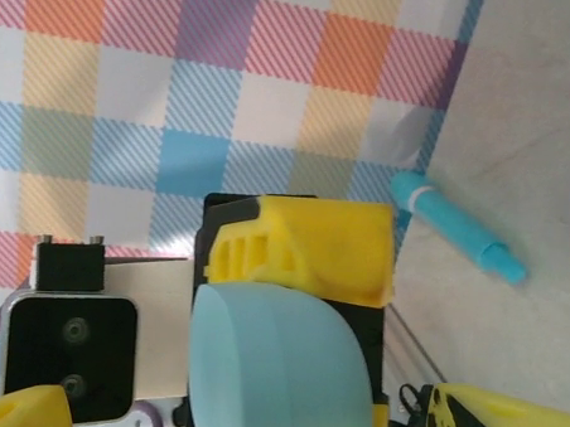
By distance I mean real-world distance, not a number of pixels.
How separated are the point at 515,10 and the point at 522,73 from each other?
76mm

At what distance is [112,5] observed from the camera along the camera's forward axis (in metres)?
0.56

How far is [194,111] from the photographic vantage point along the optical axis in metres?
0.62

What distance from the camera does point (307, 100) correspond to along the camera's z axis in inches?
25.48

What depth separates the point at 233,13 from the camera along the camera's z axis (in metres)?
0.59

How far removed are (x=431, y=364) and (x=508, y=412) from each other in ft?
1.75

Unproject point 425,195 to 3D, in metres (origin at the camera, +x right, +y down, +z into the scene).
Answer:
(0.159, -0.020, 0.582)

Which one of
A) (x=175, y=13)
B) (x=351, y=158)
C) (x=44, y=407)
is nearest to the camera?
(x=44, y=407)

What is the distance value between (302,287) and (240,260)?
2.9cm

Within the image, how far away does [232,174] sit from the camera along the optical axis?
2.176 ft

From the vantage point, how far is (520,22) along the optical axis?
0.52 m

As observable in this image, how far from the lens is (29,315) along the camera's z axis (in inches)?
5.71

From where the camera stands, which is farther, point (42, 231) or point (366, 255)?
point (42, 231)

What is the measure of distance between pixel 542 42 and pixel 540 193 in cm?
14.6

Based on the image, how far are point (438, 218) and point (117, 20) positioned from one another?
0.43 meters

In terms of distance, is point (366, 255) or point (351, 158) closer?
point (366, 255)

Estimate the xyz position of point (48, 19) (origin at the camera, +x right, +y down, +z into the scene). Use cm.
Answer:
(-27.4, -22.6, 55.4)

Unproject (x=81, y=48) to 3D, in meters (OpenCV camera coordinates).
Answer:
(-0.242, -0.197, 0.572)

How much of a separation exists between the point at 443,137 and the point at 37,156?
50.9 centimetres

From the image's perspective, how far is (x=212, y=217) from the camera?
151mm

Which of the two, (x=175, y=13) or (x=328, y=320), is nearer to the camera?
(x=328, y=320)

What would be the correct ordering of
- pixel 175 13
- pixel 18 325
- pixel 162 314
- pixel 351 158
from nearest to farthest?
pixel 18 325 → pixel 162 314 → pixel 175 13 → pixel 351 158

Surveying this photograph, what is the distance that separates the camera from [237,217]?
13.5cm
